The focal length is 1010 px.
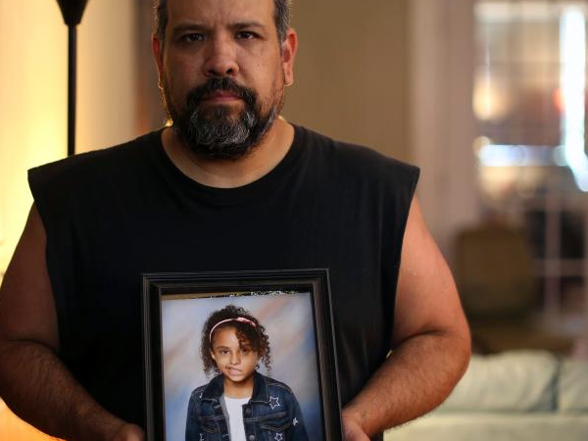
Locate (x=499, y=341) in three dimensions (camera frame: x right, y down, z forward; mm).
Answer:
(979, 579, 4882)

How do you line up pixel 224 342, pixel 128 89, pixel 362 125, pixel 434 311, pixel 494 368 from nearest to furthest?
pixel 224 342 → pixel 434 311 → pixel 494 368 → pixel 128 89 → pixel 362 125

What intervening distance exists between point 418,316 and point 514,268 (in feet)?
12.8

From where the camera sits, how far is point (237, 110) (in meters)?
1.34

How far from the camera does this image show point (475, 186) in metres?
5.50

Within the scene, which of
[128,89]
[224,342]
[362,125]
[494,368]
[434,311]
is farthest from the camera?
[362,125]

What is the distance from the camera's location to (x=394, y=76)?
5275mm

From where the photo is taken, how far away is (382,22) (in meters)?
5.25

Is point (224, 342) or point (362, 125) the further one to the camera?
point (362, 125)

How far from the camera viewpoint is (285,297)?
127 cm

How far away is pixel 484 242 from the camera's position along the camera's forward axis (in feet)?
17.2

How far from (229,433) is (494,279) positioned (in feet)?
13.6

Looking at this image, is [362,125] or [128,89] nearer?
[128,89]

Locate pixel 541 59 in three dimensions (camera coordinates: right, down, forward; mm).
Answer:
(1339, -874, 5565)

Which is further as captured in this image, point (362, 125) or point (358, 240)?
point (362, 125)

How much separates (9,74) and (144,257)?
0.90 meters

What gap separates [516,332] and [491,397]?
2.65 meters

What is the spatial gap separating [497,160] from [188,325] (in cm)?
453

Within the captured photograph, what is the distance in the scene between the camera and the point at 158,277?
1.26m

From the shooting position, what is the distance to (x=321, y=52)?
521 cm

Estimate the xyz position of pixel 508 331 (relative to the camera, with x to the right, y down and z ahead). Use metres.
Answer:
(1.04, 0.54, 4.99)

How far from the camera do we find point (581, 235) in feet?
18.5

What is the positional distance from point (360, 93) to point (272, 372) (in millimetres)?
4124
